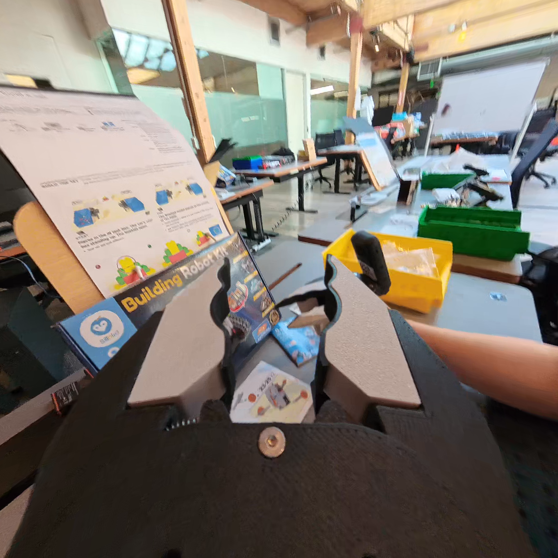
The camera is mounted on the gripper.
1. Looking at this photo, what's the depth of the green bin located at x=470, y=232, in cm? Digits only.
73.2
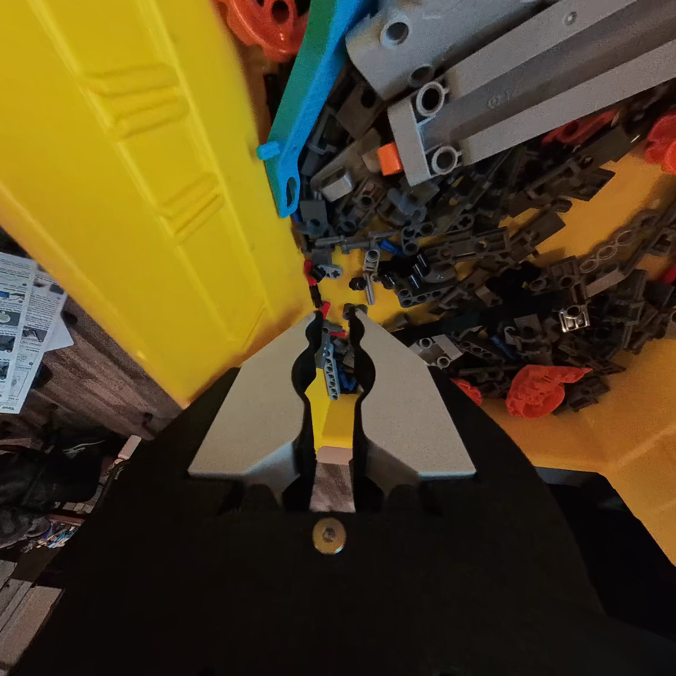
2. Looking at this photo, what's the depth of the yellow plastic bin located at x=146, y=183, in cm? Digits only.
6.6
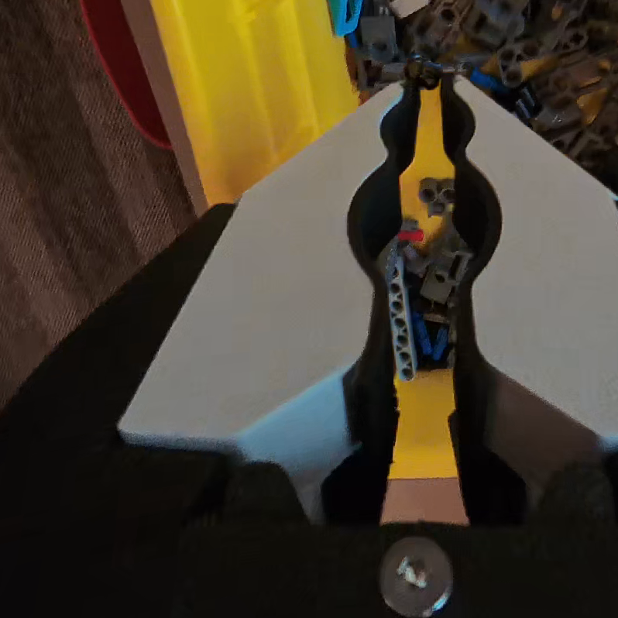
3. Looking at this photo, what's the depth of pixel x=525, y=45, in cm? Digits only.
18.7
